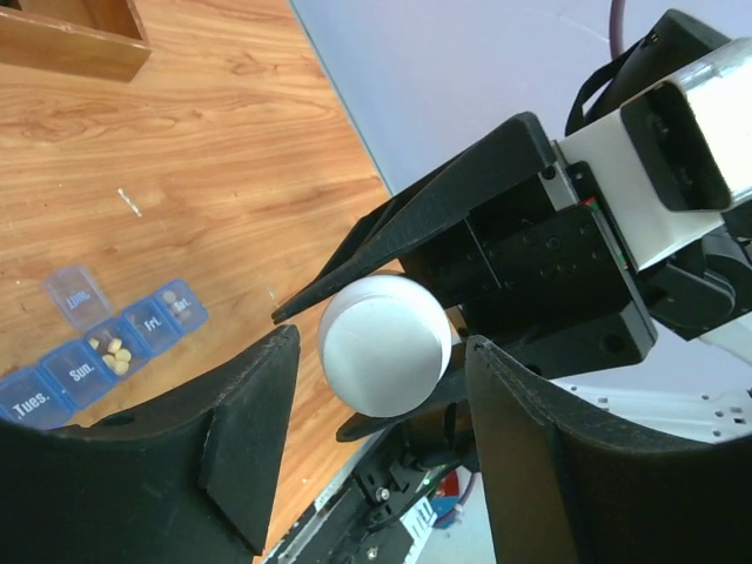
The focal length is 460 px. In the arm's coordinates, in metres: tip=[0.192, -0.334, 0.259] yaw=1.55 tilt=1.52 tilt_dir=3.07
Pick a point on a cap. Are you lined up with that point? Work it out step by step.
Cap: at (382, 343)
Going straight down, the gripper lands at: (380, 343)
Offset right in the picture ≈ 0.001 m
Offset up in the picture ≈ -0.001 m
Picture right, in the arm's axes = (cos(yaw), sin(yaw)) = (cos(1.55), sin(1.55)) = (0.021, 1.000)
Picture up, in the arm's axes = (-sin(yaw), cos(yaw)) = (-1.000, 0.021)
Move = offset right × picture right + offset up × picture up = 0.001 × (0.021, 1.000) + (-0.001) × (-1.000, 0.021) = (0.001, 0.001) m
New position = tip + move = (0.192, -0.334) + (0.001, 0.001) = (0.193, -0.333) m
Distance to move = √(0.001² + 0.001²) = 0.001 m
Lined up (within 0.02 m)? 0.001 < 0.02, so yes
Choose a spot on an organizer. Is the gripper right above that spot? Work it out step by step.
Organizer: at (107, 358)
Going straight down, the gripper lands at: (380, 343)
Offset right in the picture ≈ -0.021 m
Offset up in the picture ≈ 0.062 m (measured parallel to the ground, though from here the point appears below the landing spot)
Picture right, in the arm's axes = (cos(yaw), sin(yaw)) = (cos(1.55), sin(1.55)) = (0.021, 1.000)
Picture up, in the arm's axes = (-sin(yaw), cos(yaw)) = (-1.000, 0.021)
Move = offset right × picture right + offset up × picture up = -0.021 × (0.021, 1.000) + 0.062 × (-1.000, 0.021) = (-0.062, -0.020) m
New position = tip + move = (0.192, -0.334) + (-0.062, -0.020) = (0.130, -0.354) m
Distance to move = √((-0.062)² + (-0.020)²) = 0.065 m
Lined up (within 0.02 m)? 0.065 ≥ 0.02, so no
